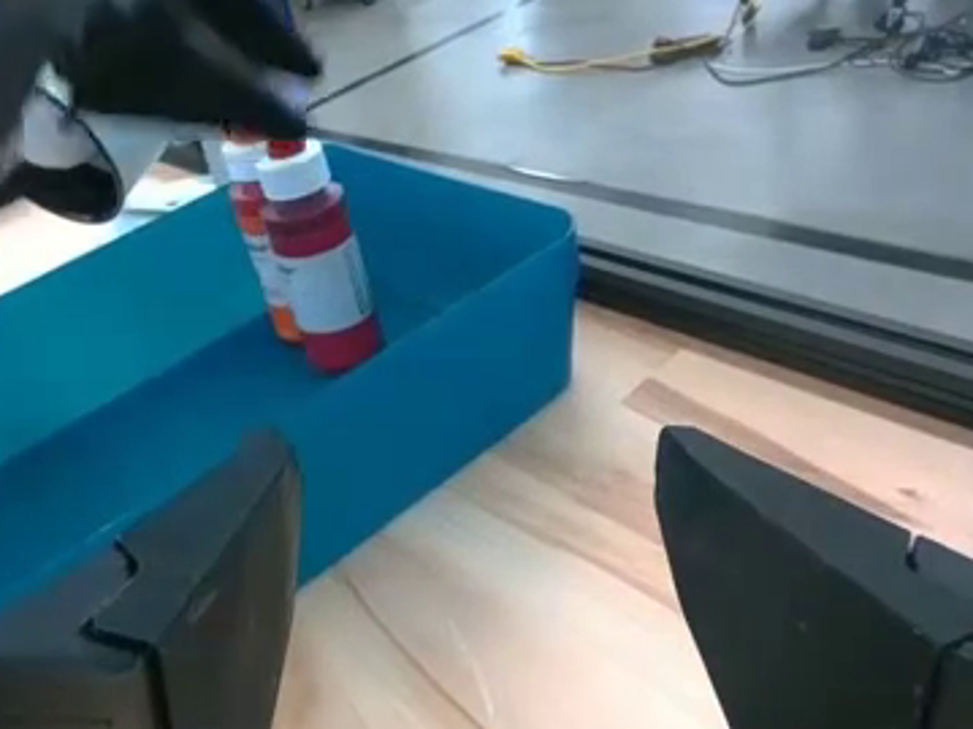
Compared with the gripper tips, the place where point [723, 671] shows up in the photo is lower.
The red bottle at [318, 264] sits 257 millimeters from the gripper's fingertips.
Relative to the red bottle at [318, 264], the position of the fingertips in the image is lower.
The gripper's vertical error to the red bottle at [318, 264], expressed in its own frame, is 54 millimeters down.
